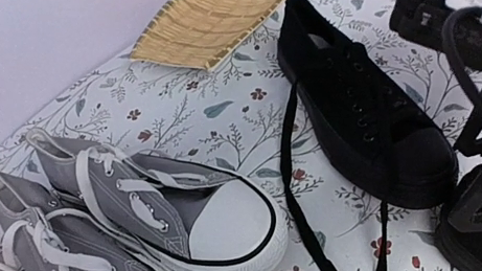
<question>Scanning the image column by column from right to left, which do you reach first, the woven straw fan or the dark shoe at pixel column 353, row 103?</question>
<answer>The dark shoe</answer>
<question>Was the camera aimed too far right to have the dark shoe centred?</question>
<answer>No</answer>
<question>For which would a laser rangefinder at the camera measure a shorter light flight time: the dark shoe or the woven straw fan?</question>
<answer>The dark shoe</answer>
